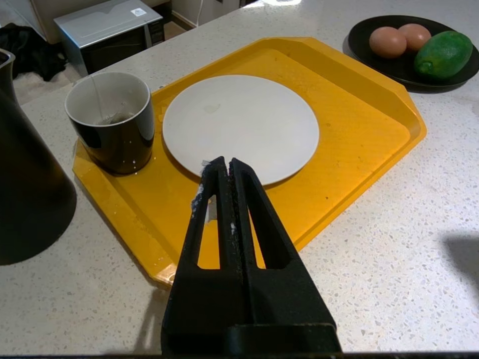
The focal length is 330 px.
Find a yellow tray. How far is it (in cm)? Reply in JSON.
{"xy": [370, 122], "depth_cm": 45.3}
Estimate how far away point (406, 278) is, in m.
0.327
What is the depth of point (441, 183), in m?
0.394
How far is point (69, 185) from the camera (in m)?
0.375
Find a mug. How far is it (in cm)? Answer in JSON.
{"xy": [107, 103], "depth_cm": 38.2}
